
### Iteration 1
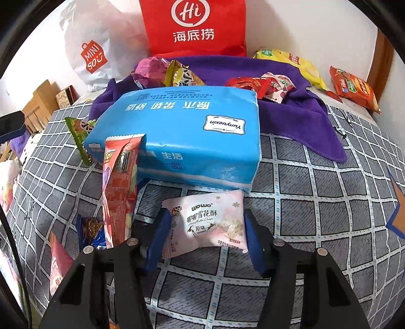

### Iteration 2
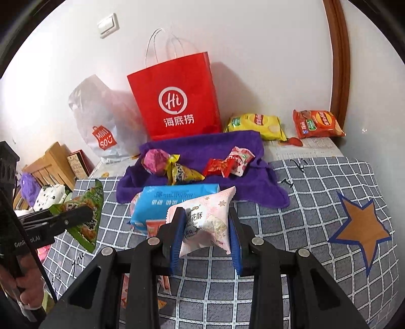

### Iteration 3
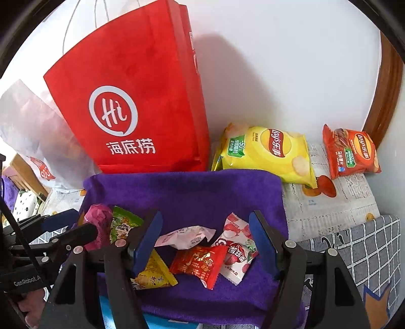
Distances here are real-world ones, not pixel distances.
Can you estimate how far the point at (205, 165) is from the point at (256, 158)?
approx. 8.3 cm
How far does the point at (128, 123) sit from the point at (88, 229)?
approx. 14.5 cm
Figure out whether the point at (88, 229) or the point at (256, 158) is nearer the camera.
the point at (88, 229)
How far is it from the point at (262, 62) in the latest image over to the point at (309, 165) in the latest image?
approx. 19.9 cm
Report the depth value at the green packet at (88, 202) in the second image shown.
approx. 14.6 cm
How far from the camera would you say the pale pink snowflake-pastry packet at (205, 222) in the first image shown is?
approx. 10.7 cm
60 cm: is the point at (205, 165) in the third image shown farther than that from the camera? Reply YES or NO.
NO
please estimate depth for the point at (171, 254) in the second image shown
approx. 7.1 cm
